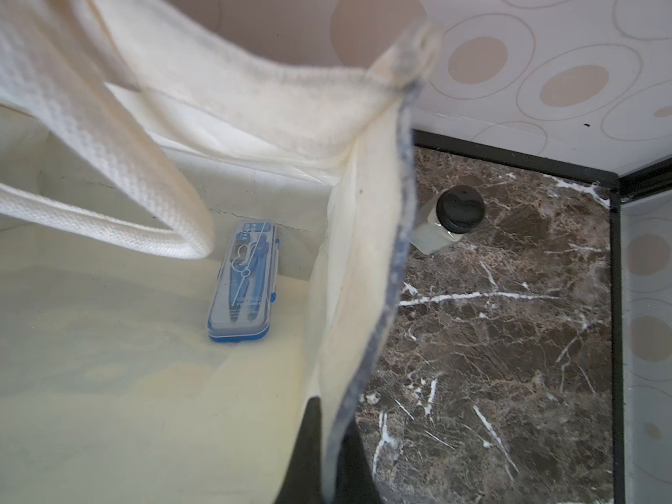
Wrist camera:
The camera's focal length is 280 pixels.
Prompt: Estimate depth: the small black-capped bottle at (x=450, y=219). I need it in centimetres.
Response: approx. 27.0 cm

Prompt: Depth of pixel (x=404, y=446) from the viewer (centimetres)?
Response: approx. 33.2 cm

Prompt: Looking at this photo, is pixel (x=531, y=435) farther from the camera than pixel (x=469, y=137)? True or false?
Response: false

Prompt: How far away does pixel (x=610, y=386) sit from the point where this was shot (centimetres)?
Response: approx. 36.9 cm

